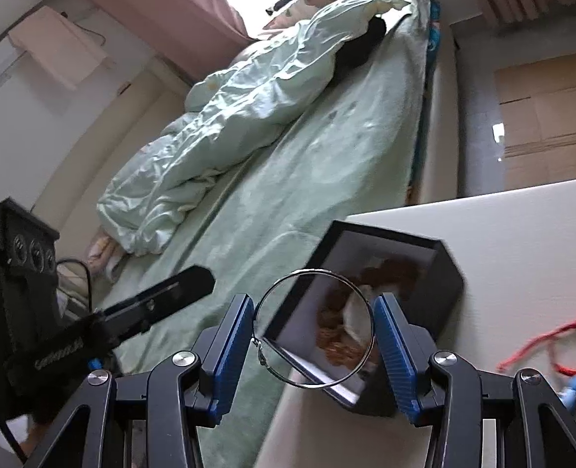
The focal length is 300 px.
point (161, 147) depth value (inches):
50.2
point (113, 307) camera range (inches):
5.2
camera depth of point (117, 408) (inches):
2.6
